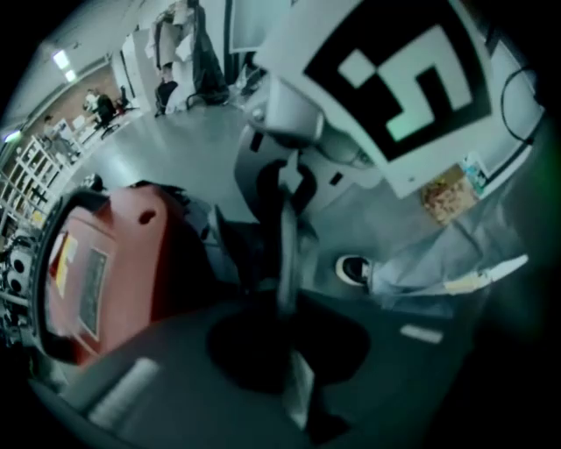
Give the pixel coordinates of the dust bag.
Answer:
(286,232)

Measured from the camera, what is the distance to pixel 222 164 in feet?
2.501

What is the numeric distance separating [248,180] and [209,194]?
2.157ft

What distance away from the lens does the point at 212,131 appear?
0.965 meters

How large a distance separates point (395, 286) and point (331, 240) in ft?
1.027

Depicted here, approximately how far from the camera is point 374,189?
0.798 m

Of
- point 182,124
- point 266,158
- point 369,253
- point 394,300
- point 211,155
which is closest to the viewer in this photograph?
point 266,158

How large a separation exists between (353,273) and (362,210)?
1.309ft

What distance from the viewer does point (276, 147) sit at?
0.089 metres

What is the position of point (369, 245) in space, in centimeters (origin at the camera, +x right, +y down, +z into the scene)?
(43.3, 10.9, 57.9)

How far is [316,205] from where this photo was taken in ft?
0.369

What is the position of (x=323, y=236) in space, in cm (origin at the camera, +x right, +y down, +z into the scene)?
(18.2, 5.9, 56.7)

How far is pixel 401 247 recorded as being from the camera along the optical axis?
0.609 m

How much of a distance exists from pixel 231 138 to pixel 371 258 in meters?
1.253

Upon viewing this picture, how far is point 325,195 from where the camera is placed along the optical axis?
105 millimetres

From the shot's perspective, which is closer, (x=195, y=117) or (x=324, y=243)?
(x=324, y=243)

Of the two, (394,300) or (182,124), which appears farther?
(182,124)

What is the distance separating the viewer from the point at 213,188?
664 mm
